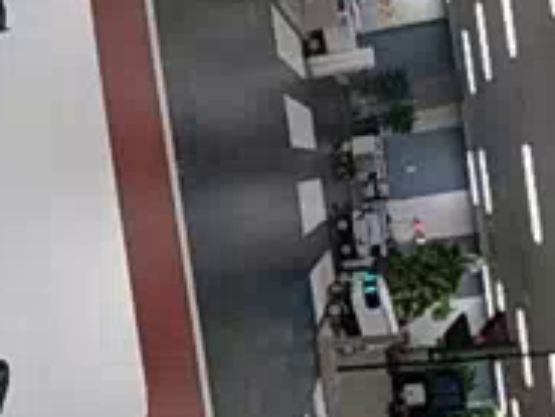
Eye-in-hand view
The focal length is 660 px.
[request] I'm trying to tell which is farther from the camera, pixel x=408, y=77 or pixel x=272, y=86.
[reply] Pixel x=408, y=77
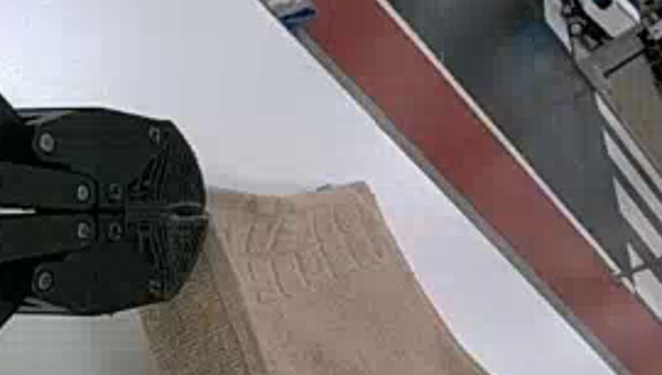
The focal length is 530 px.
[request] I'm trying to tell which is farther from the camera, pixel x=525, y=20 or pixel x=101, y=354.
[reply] Pixel x=525, y=20
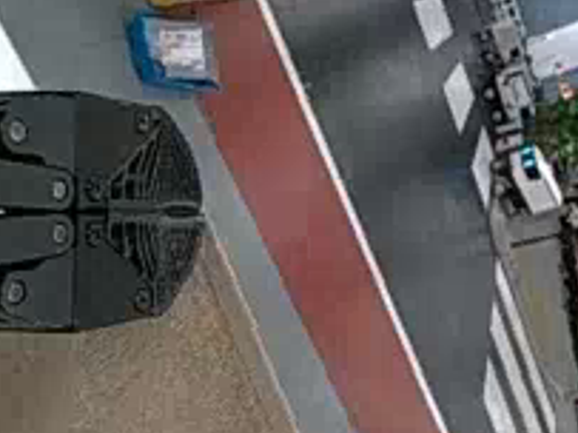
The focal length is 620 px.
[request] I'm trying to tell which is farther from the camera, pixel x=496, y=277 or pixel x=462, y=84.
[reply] Pixel x=462, y=84
